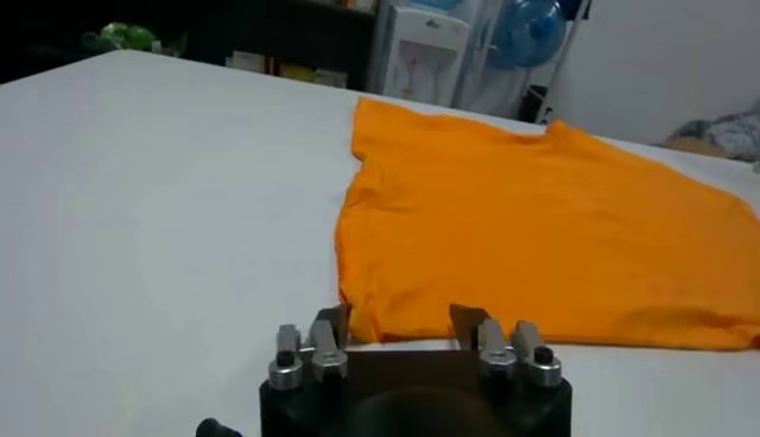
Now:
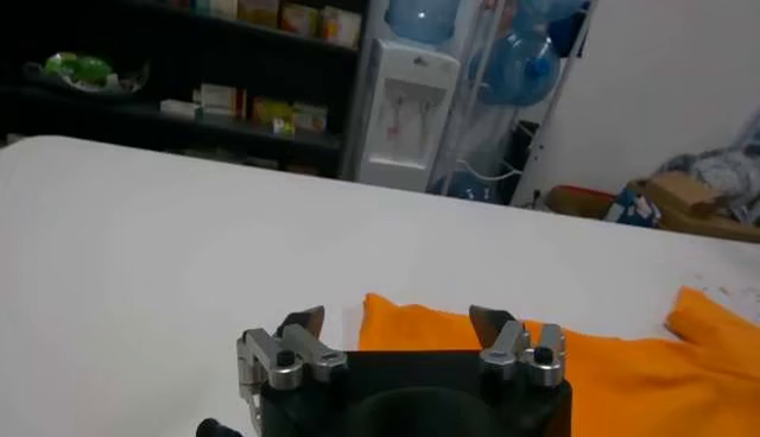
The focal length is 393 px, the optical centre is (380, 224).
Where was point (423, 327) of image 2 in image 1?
[401, 156]
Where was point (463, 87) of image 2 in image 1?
[475, 52]
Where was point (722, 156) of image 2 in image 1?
[736, 120]
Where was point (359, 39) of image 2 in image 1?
[376, 5]
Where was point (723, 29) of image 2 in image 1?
out of view
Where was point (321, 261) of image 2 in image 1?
[332, 124]
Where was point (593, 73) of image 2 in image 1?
[604, 38]
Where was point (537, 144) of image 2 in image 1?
[544, 105]
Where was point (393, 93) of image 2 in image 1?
[407, 54]
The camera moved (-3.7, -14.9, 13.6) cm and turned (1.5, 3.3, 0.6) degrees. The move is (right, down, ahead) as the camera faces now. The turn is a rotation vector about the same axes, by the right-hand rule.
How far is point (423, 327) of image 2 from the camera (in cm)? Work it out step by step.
In image 1: (401, 156)
Lens distortion: small
With the camera's turn undone = (401, 156) rotated by (-1.5, -3.3, -0.6) degrees = (378, 167)
Parallax in y = 167 - 327 = -160 px
Pixels from centre = 167 - 224 = -57 px
Depth = (focal length * move down - pixels from centre * move ahead) / parallax = (393 * (-14.9) - (-57) * 13.6) / (-160) = (-5855.7 - (-775.2)) / (-160) = -5080.5 / (-160) = 31.8 cm
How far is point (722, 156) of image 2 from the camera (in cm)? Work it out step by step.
In image 1: (736, 120)
Lens distortion: small
With the camera's turn undone = (736, 120) rotated by (-1.5, -3.3, -0.6) degrees = (694, 132)
Parallax in x = 694 - 722 = -28 px
Pixels from centre = 694 - 380 = 314 px
Depth = (focal length * move right - pixels from centre * move ahead) / parallax = (393 * (-3.7) - 314 * 13.6) / (-28) = (-1454.1 - 4270.4) / (-28) = -5724.5 / (-28) = 204.4 cm
